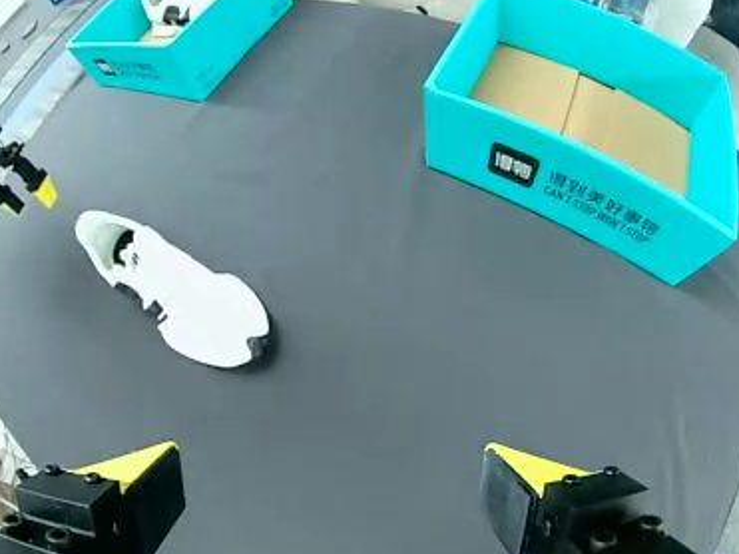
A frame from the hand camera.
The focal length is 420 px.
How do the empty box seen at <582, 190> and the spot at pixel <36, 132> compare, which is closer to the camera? empty box seen at <582, 190>
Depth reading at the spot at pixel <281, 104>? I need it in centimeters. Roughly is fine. 60
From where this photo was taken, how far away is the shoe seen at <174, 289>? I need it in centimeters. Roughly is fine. 43
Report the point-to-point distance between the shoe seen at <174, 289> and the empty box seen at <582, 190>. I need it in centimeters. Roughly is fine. 46
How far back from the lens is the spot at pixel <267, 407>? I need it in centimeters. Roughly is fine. 45
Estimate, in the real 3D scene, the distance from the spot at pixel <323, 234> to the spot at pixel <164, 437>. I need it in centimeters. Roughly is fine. 32
